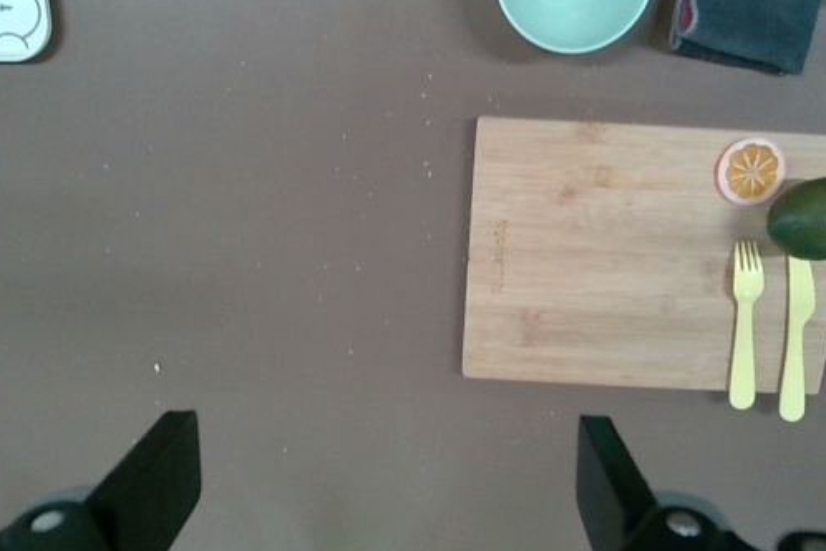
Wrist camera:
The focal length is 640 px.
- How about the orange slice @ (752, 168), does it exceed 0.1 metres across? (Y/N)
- N
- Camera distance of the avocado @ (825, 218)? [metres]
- 0.491 metres
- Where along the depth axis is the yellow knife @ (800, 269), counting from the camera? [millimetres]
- 552 millimetres
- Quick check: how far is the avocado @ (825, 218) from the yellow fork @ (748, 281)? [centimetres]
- 8.7 centimetres
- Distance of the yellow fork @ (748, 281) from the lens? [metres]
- 0.550 metres
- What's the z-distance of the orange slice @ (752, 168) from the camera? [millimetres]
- 536 millimetres
